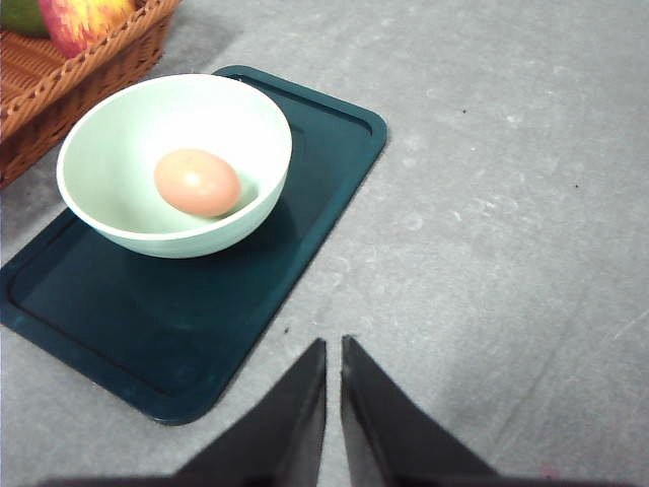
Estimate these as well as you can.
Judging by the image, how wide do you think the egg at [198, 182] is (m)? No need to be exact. 0.05 meters
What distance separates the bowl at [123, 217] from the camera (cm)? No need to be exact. 28 centimeters
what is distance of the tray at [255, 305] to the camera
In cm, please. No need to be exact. 28 centimeters
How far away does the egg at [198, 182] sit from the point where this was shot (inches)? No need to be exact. 11 inches
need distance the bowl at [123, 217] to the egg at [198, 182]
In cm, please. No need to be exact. 5 centimeters
